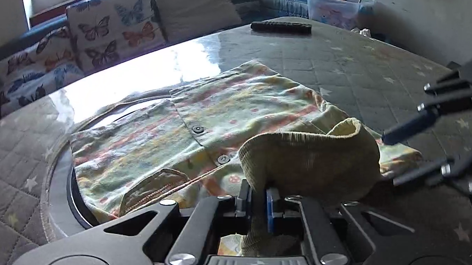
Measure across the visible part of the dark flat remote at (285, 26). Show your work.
Physical span ≈ 16.4 cm
Edges: (250, 24), (311, 29)
Span in pixels = sqrt((311 - 250)^2 + (29 - 24)^2) = 61 px
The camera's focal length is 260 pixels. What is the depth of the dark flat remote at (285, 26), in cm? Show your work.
Distance = focal length * physical span / span in pixels = 260 * 16.4 / 61 = 69.9 cm
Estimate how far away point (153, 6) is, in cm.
164.0
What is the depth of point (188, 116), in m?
0.345
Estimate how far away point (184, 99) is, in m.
0.381
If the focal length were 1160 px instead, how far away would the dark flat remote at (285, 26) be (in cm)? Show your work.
Distance = focal length * physical span / span in pixels = 1160 * 16.4 / 61 = 311.9 cm
